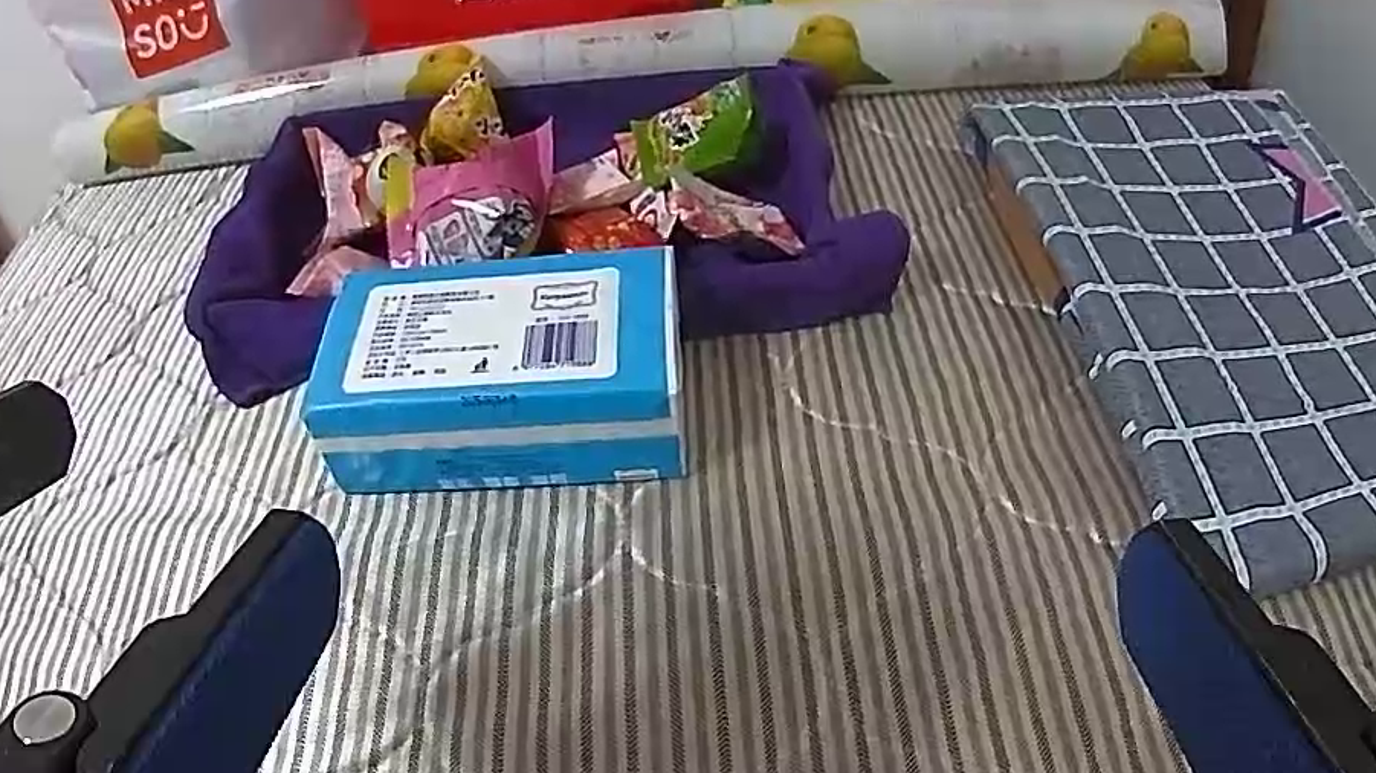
[request] To tow the purple fabric tray @ (257, 335) closer to the centre of the photo, which side of it should the rope be tied to, right or left?
[reply] Right.
[request] If the image were mistakenly rotated a full 360 degrees, which side of centre would the grey checked cloth @ (1301, 397) land on, right or left?
[reply] Right.
[request] If the frame stays fixed, which way must the picture move to put the grey checked cloth @ (1301, 397) in the centre, left or right?
[reply] Left.
